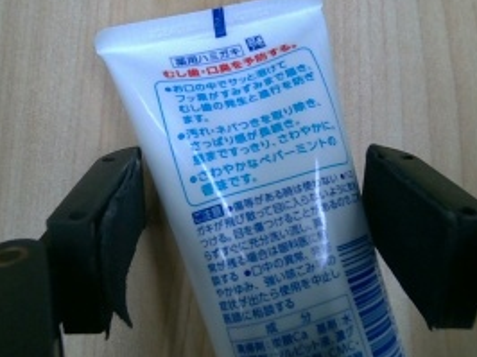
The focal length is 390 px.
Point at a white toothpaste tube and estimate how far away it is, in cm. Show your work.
Position in the image: (221, 70)
Edge pixels: (168, 213), (353, 170)
Size in the image = sqrt((353 - 168)^2 + (213 - 170)^2) = 190 px
True size ≈ 4.4 cm
Distance = focal length * true size / size in the image = 390 * 4.4 / 190 = 9.0 cm
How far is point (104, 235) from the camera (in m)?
0.066
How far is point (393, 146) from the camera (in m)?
0.116
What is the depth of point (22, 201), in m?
0.103
